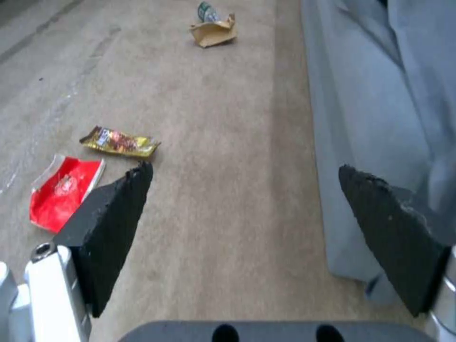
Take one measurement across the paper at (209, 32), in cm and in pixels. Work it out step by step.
Real size ≈ 15.9 cm
Opposite edges: (194, 37), (235, 25)
Size in the image = sqrt((235 - 194)^2 + (37 - 25)^2) = 43 px
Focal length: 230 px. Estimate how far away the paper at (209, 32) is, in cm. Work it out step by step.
Distance = focal length * real size / size in the image = 230 * 15.9 / 43 = 85.0 cm
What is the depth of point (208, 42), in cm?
88.6
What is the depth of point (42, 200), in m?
0.453
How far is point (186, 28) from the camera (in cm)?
97.8
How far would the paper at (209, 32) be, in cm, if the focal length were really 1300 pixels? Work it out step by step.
Distance = focal length * real size / size in the image = 1300 * 15.9 / 43 = 480.7 cm
